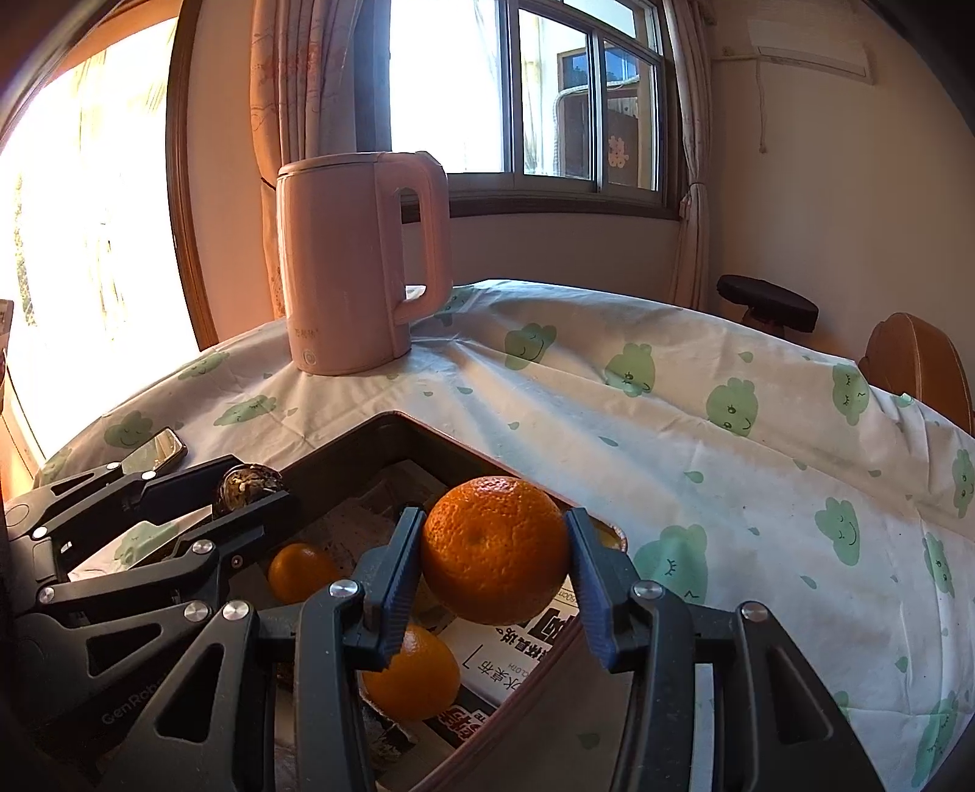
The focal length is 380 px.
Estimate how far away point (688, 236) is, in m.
1.76
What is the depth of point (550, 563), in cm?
9.6
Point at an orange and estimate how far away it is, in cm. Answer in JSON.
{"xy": [495, 537], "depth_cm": 9.6}
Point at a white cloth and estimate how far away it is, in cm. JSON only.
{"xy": [641, 372], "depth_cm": 29.4}
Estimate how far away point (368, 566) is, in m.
0.09
